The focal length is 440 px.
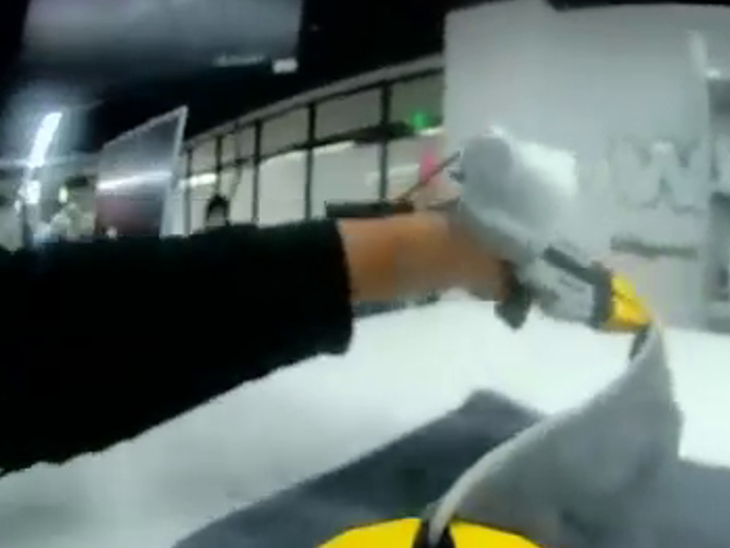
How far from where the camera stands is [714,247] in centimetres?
196.8

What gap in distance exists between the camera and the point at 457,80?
2850 millimetres

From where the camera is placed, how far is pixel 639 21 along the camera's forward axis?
2.15 metres

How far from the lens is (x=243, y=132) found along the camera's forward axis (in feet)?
18.50

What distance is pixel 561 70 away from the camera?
99.20 inches

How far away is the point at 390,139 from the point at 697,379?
12.893 ft

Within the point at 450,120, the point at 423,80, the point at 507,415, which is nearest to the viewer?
the point at 507,415

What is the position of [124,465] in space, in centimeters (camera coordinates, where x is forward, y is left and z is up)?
(32.1, 21.6, -15.7)

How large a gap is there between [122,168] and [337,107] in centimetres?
416.7

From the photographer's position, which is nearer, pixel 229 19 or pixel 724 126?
pixel 229 19

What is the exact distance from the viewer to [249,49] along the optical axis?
58.7 cm

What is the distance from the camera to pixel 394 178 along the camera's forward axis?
162.62 inches

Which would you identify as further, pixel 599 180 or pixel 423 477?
pixel 599 180

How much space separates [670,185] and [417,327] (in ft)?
7.18

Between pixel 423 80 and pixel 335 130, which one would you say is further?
pixel 335 130

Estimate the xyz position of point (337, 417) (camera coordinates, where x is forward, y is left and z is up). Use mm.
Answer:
(443, 30, -147)

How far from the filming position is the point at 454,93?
286.4cm

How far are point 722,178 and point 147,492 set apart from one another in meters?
2.36

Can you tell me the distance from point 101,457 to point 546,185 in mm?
419

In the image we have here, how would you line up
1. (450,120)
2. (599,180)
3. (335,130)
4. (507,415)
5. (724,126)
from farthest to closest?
(335,130) → (450,120) → (599,180) → (724,126) → (507,415)

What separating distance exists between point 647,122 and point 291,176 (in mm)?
3834

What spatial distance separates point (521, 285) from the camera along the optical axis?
281 mm

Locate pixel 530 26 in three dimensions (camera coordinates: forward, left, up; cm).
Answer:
(248.0, -102.5, 168.6)
